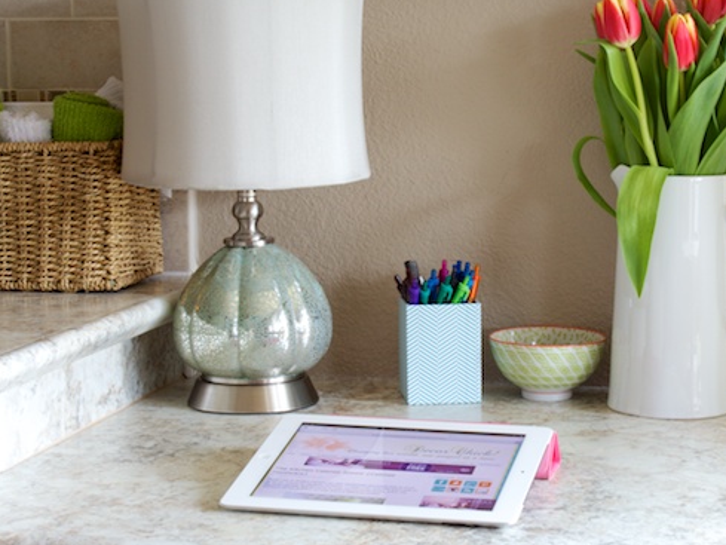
- the tablet @ (392,468) max extent: 0.26 meters
- distance the green ceramic bowl @ (547,358) to the pen holder cup @ (441,354): 0.11 meters
- grip width for the pen holder cup @ (441,354): 0.08 meters
